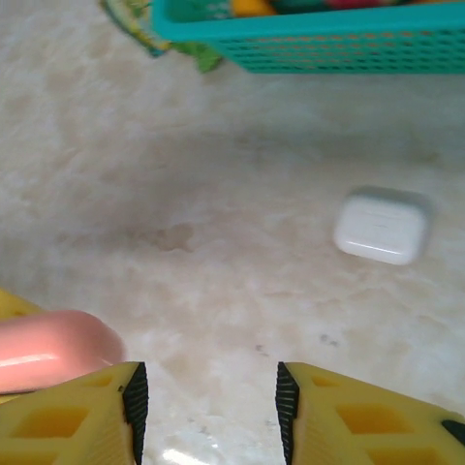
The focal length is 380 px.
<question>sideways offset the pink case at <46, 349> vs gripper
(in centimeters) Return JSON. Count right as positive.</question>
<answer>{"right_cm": -5}</answer>
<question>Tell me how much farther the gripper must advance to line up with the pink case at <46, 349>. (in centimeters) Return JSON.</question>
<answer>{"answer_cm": 2}</answer>
